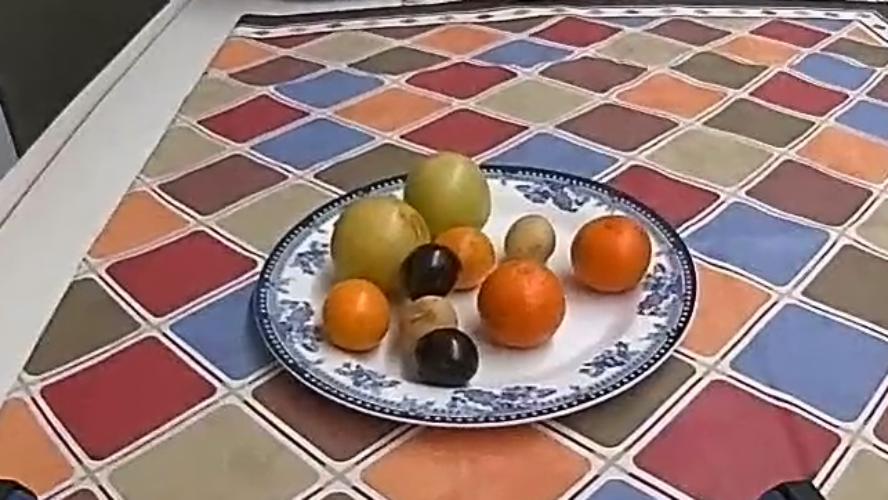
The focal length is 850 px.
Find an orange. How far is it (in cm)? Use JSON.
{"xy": [525, 301], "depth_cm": 36.9}
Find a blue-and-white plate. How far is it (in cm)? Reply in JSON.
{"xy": [609, 340], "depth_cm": 37.4}
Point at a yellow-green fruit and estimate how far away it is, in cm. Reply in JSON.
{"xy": [448, 189], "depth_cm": 44.6}
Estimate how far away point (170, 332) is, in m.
0.419
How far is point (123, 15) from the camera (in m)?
1.065
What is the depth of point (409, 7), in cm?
86.9
